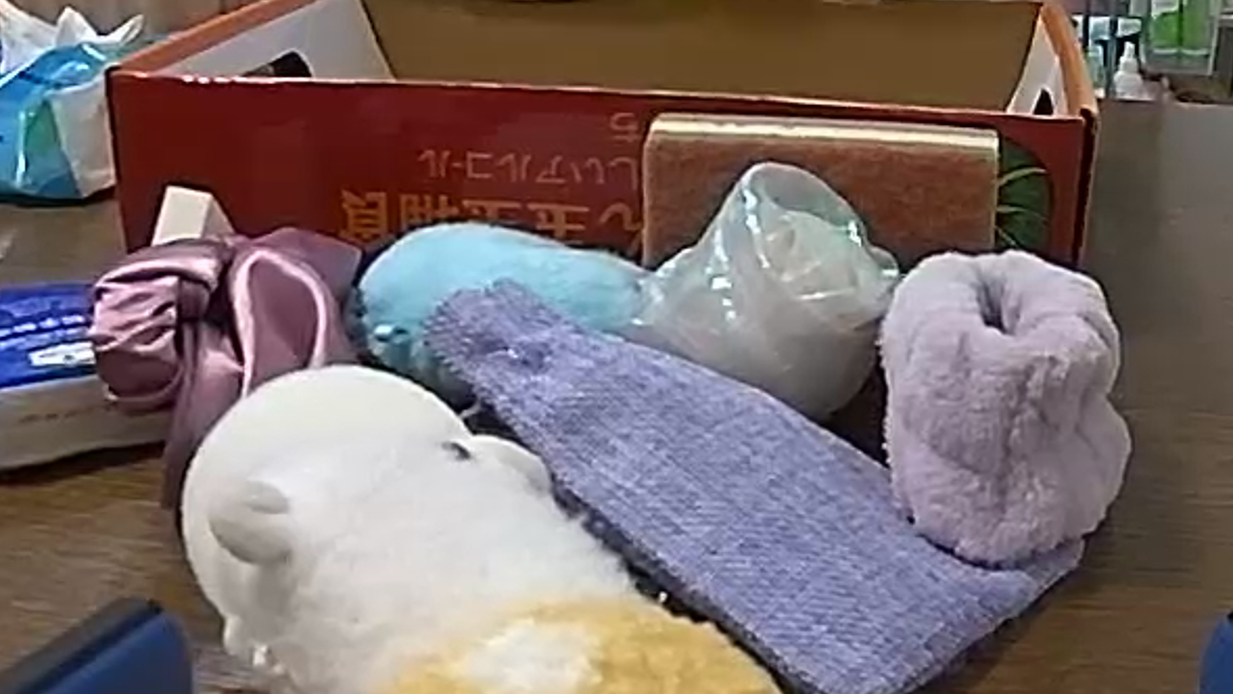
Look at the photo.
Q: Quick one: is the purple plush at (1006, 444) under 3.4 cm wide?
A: no
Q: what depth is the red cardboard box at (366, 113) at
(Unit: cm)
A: I'd say 48.7 cm.
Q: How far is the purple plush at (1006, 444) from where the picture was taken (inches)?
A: About 12.8 in.
